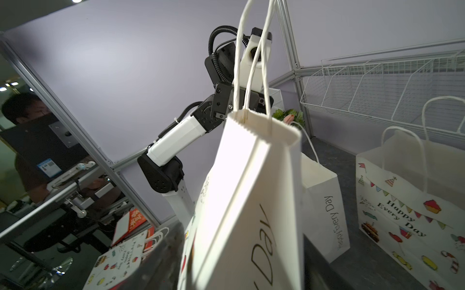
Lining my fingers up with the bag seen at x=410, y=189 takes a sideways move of 33 centimeters right.
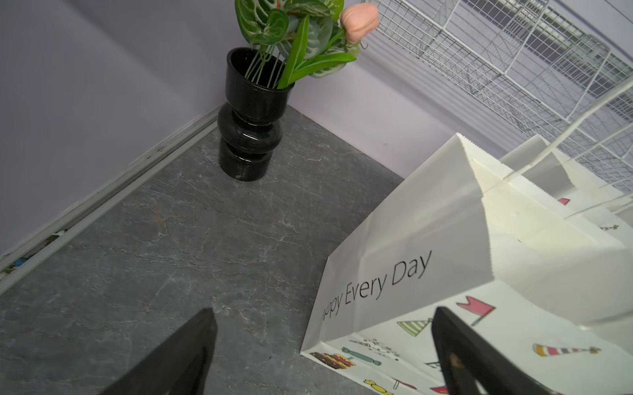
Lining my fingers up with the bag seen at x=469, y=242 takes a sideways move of 9 centimeters right.
